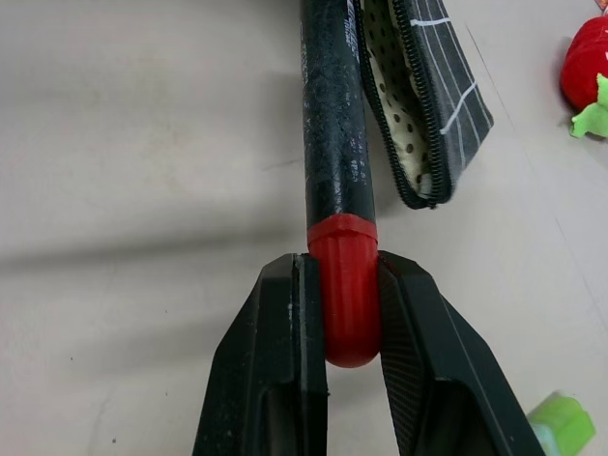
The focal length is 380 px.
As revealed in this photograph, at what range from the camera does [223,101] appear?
180mm

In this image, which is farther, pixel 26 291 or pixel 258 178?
pixel 258 178

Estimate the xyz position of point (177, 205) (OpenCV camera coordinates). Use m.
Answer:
(-0.052, -0.009, 0.156)

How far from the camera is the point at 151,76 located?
0.549 ft

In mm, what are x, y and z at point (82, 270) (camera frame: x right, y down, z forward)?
(-78, 15, 132)

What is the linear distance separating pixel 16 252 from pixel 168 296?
0.05 m

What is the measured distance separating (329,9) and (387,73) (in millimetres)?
34

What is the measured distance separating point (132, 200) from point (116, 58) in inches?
2.60

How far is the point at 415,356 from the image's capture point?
0.206 ft

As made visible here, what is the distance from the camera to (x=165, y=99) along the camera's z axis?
6.60 inches

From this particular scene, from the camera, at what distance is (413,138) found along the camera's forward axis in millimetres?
150

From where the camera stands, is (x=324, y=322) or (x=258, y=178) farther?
(x=258, y=178)

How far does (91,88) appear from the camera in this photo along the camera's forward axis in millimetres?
153

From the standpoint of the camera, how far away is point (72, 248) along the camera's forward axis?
0.437ft

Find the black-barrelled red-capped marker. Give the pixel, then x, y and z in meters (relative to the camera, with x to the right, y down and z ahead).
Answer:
(334, 138), at (0.008, -0.024, 0.101)

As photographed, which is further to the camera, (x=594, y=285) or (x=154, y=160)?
(x=594, y=285)

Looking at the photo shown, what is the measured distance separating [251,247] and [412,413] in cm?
11.0

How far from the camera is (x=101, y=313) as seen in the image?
0.430 feet
